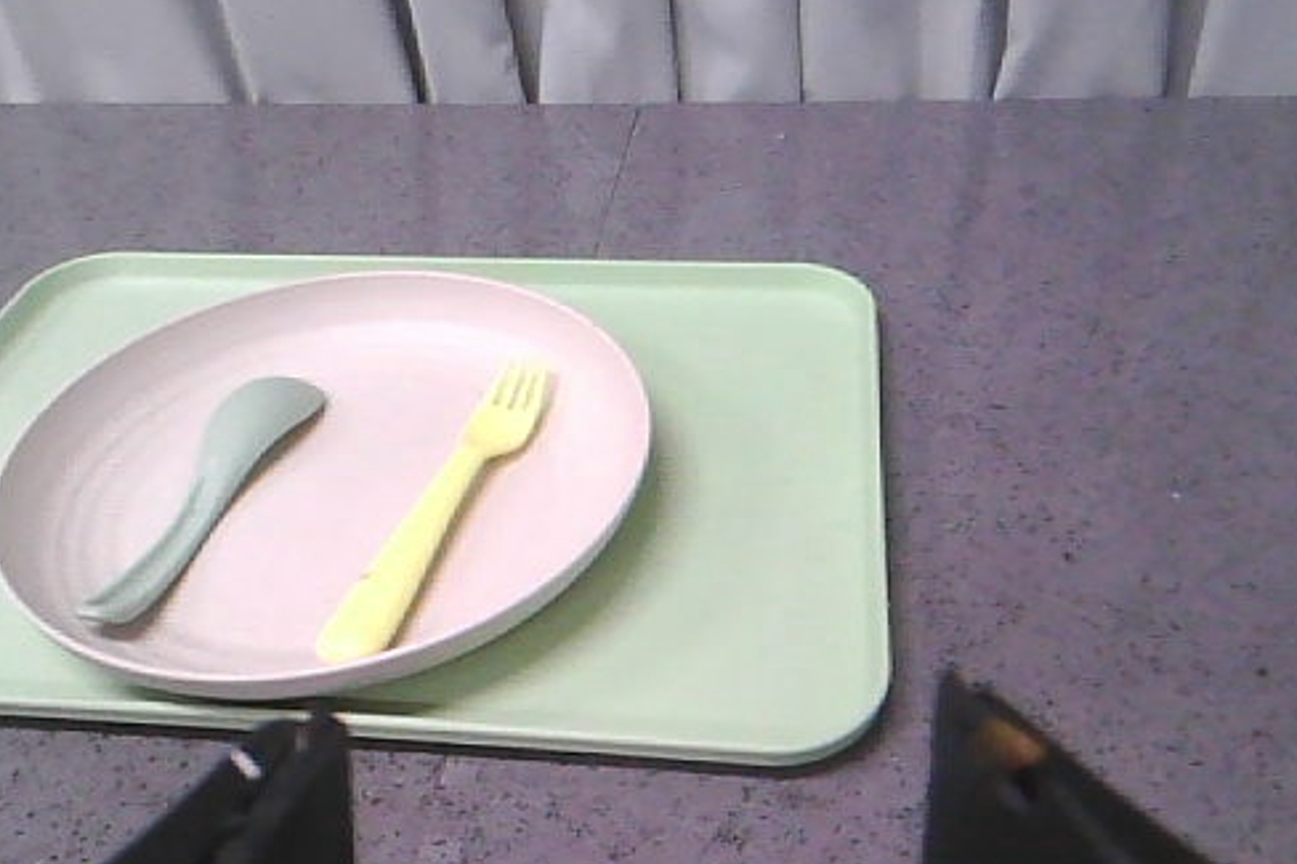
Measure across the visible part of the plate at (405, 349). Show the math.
Real span ≈ 21.4 cm
Edge pixels: (4, 577), (643, 395)
Span in the image = √((643 - 4)² + (577 - 395)²) = 664 px
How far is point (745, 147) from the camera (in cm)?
68.3
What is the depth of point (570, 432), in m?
0.481
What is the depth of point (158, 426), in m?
0.500
